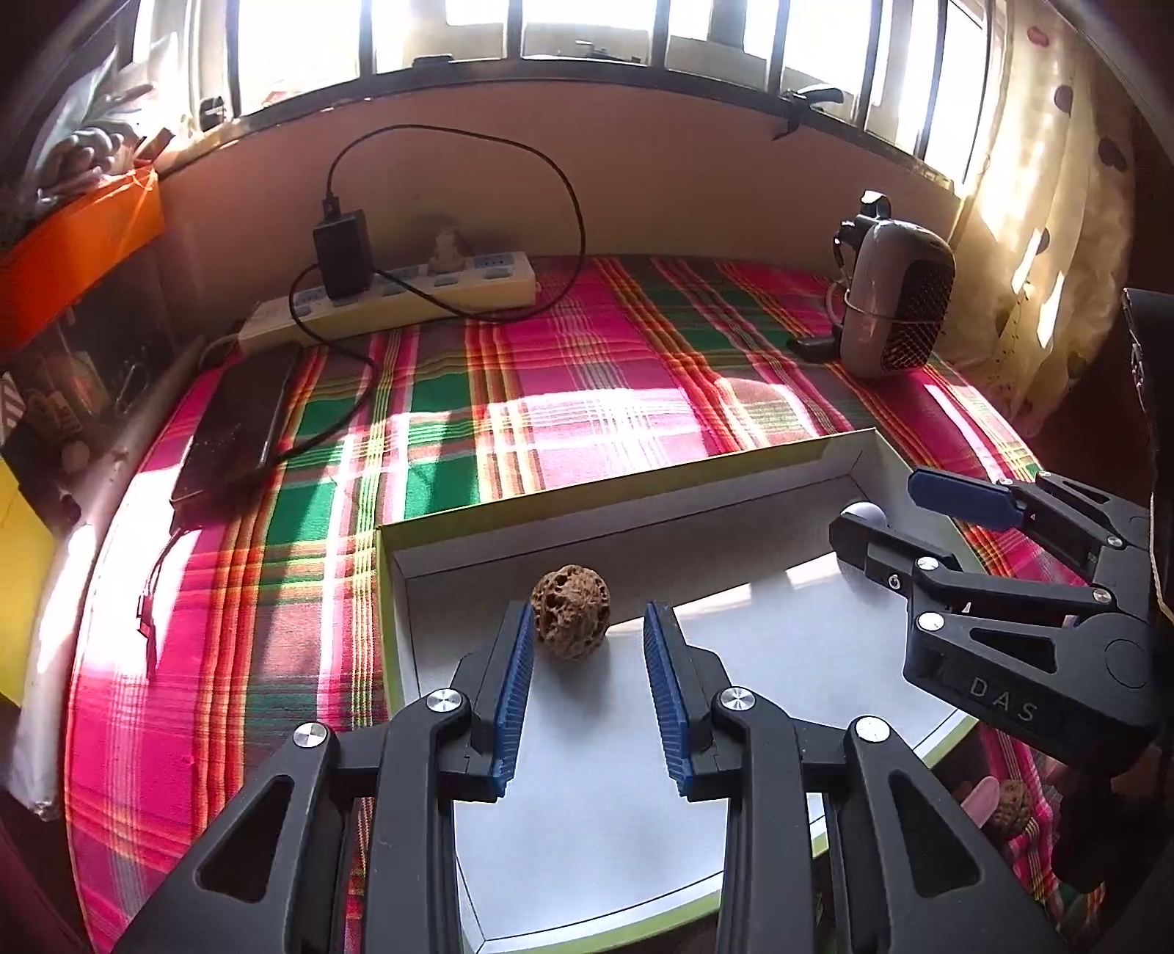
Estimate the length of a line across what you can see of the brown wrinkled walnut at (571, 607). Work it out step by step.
True span ≈ 3.2 cm
Endpoints: (564, 566), (580, 657)
Span in pixels = √((580 − 564)² + (657 − 566)²) = 92 px
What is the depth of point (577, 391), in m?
0.26
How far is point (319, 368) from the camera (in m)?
0.28
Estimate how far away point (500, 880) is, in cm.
10.2
